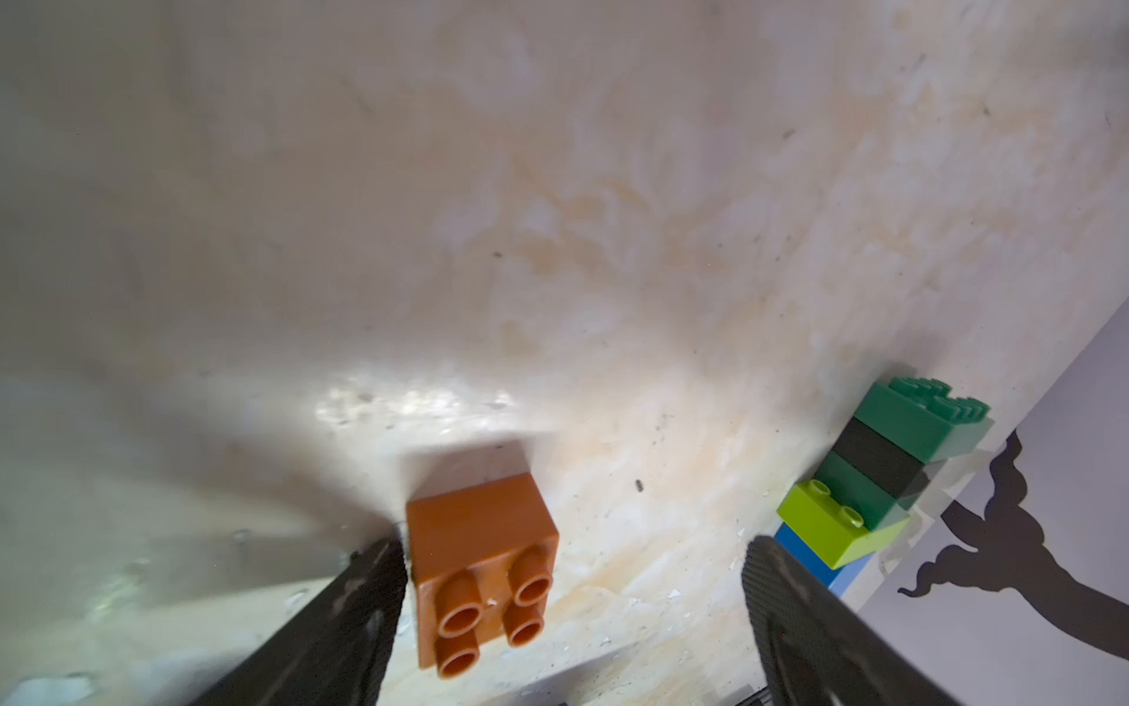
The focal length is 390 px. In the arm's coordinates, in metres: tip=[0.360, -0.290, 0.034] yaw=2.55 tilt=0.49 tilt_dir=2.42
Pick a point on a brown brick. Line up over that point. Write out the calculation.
Brown brick: pixel (483, 551)
Where the gripper would land: (565, 554)
Error right in the picture ≈ -0.019 m
Error up in the picture ≈ 0.012 m
Picture right, in the arm's axes = (cos(yaw), sin(yaw)) = (cos(2.55), sin(2.55)) = (-0.830, 0.558)
Picture up, in the arm's axes = (-sin(yaw), cos(yaw)) = (-0.558, -0.830)
Move = error right × picture right + error up × picture up = -0.019 × (-0.830, 0.558) + 0.012 × (-0.558, -0.830) = (0.009, -0.021) m
New position = tip + move = (0.360, -0.290) + (0.009, -0.021) = (0.369, -0.311) m
Length of the move = √(0.009² + (-0.021)²) = 0.023 m
Lined up to begin with (within 0.02 m)? 0.023 ≥ 0.02, so no
